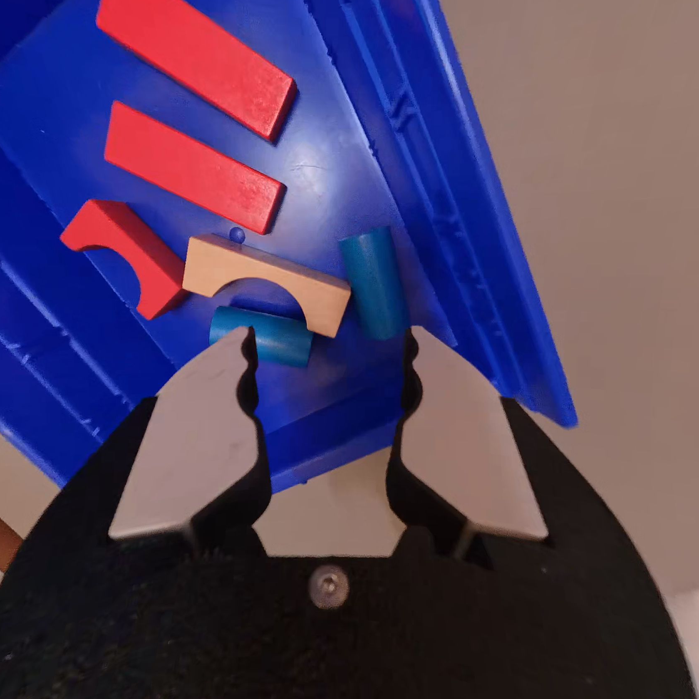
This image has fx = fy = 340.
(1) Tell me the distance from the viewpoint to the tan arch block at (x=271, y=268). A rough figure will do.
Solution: 0.18m.
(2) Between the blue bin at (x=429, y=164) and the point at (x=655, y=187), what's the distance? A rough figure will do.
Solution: Close to 0.16m.
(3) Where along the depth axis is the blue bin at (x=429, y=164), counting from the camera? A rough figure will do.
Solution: Looks like 0.13m.
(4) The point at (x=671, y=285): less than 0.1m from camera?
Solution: no
